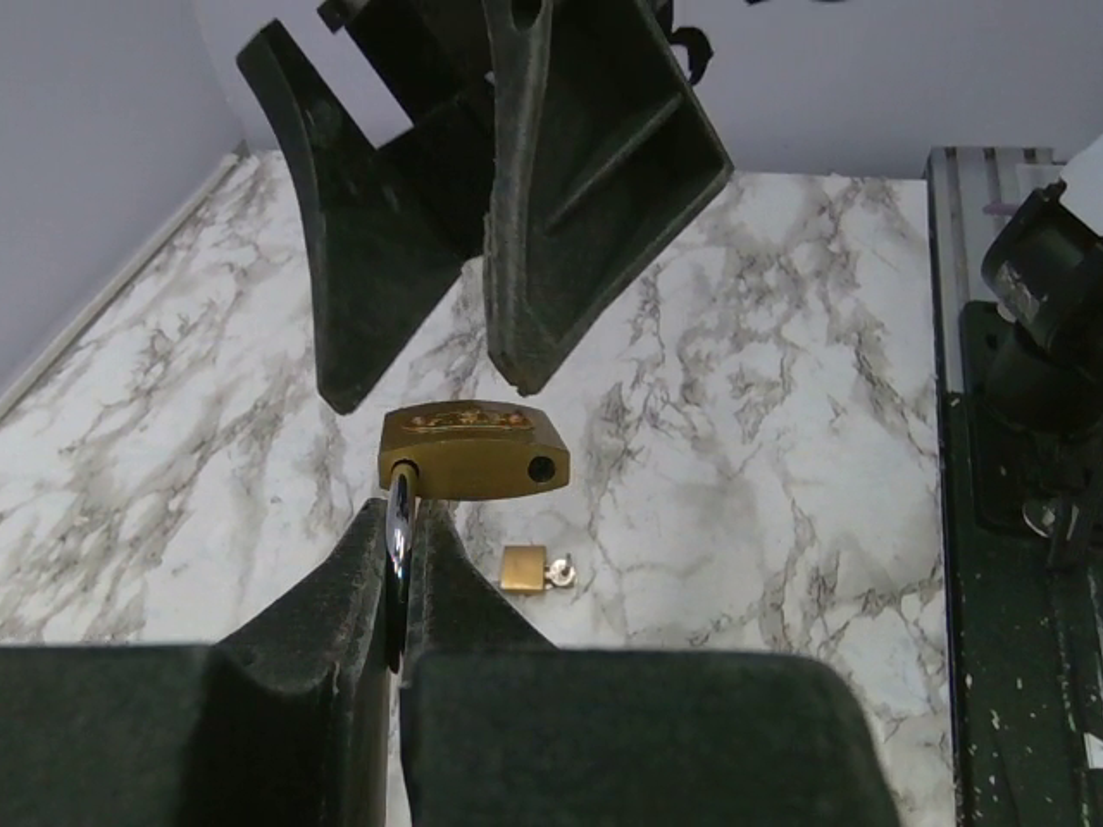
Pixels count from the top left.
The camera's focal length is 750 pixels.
From this vantage point, how far off is the brass padlock at (x=479, y=448)?
(1) 6 in
(2) 4 in
(3) 8 in
-> 1
